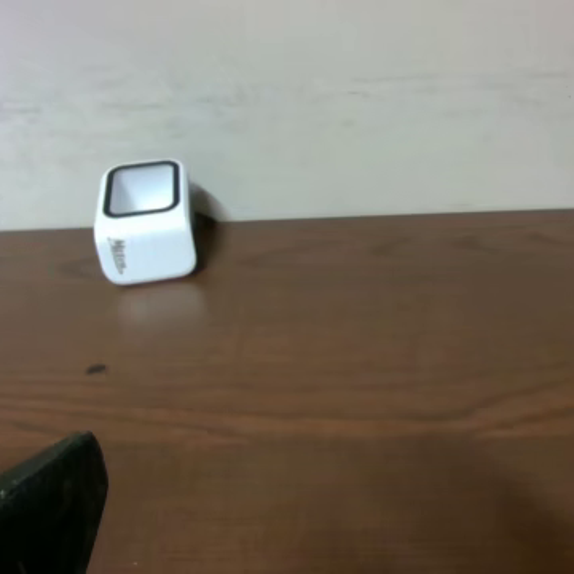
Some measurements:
Question: Moving forward 73 cm along where it's aimed, does the hand stay short of the small white box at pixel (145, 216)? Return a boolean.
Answer: False

Question: Can you confirm the small white box lies to the right of the end effector? Return a boolean.
Answer: False

